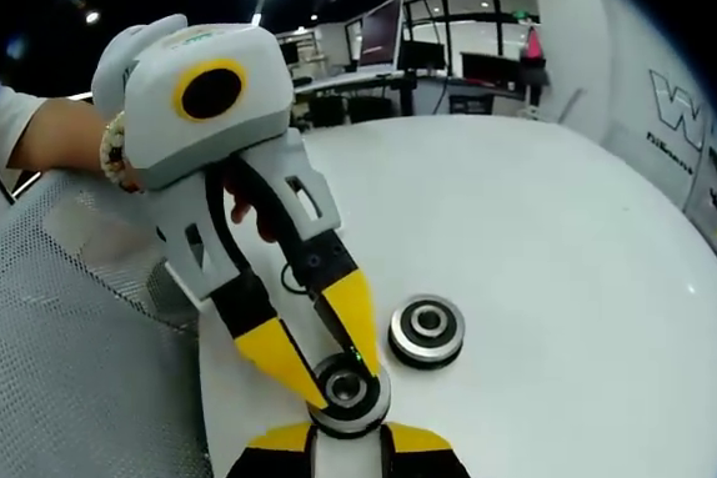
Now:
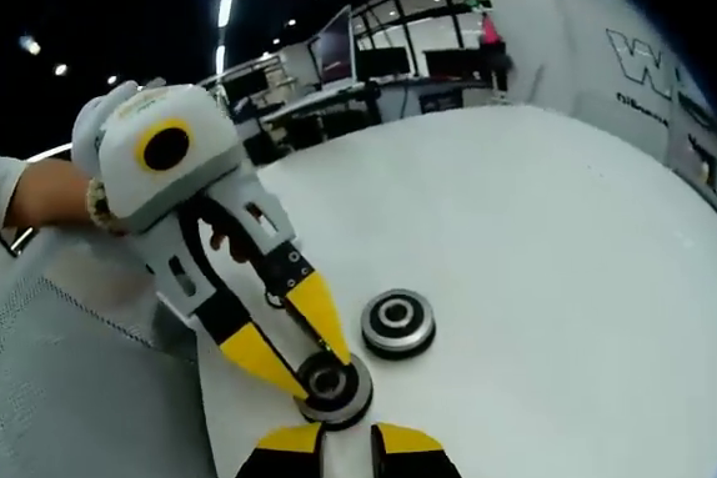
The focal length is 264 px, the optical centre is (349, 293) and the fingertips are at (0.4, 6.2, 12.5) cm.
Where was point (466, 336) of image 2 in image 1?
[492, 353]
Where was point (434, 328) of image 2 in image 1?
[461, 342]
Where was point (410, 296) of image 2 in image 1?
[445, 305]
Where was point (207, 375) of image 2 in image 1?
[209, 359]
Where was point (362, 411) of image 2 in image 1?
[379, 420]
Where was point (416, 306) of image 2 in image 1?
[450, 317]
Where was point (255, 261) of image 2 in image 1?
[286, 243]
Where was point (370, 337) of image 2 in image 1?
[397, 341]
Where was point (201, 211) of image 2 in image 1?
[234, 177]
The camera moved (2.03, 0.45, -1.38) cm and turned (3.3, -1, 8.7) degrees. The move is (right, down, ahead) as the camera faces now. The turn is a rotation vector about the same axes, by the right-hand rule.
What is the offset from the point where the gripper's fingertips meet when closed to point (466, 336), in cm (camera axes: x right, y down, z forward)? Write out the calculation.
Match in image 1: (492, 353)
Lens distortion: too large to triangulate
Depth ~ 14.9 cm
Right of the camera ~ 7.2 cm
Down from the camera ~ 2.6 cm
Offset = (right, down, depth) - fingertips = (7.2, 2.6, 14.9) - (0.4, 6.2, 12.5) = (6.8, -3.6, 2.4) cm
If I closed now, would that point be between the fingertips? no
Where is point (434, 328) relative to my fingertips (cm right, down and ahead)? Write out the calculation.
Match in image 1: (461, 342)
Lens distortion: too large to triangulate
Depth ~ 15.0 cm
Right of the camera ~ 5.0 cm
Down from the camera ~ 2.1 cm
Offset = (right, down, depth) - fingertips = (5.0, 2.1, 15.0) - (0.4, 6.2, 12.5) = (4.6, -4.1, 2.5) cm
If I closed now, would that point be between the fingertips? no
